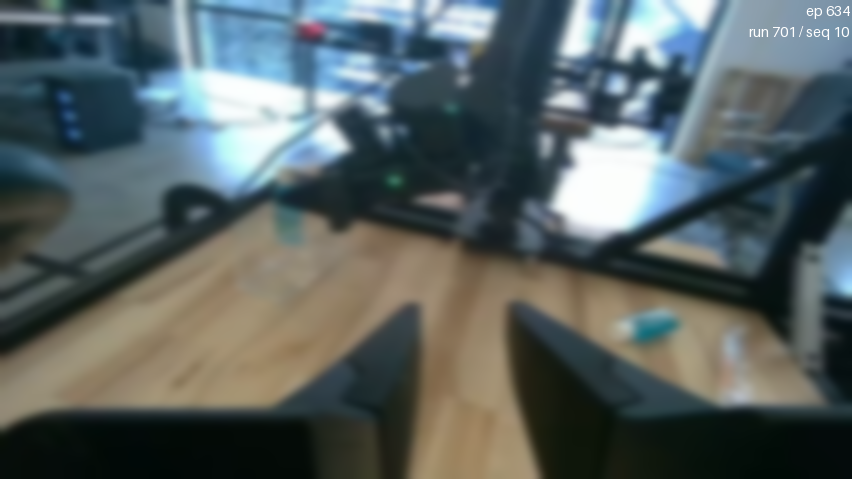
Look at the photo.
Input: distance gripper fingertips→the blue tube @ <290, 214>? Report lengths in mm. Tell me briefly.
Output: I'd put it at 408 mm.
